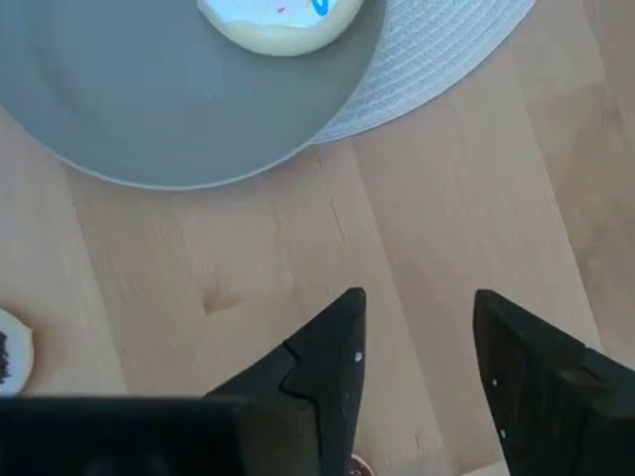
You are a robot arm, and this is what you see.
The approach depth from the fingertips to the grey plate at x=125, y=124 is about 4.6 in.
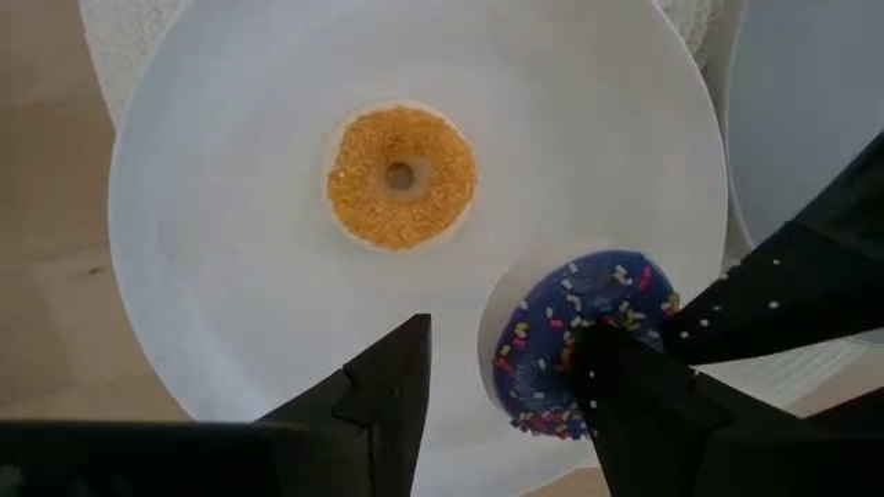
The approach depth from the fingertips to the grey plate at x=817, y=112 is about 3.5 in.
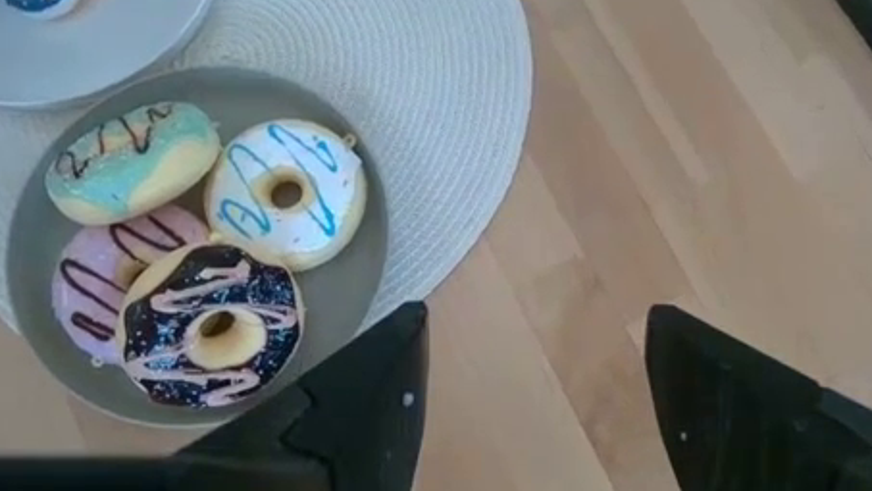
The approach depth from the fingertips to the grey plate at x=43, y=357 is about 6.6 in.
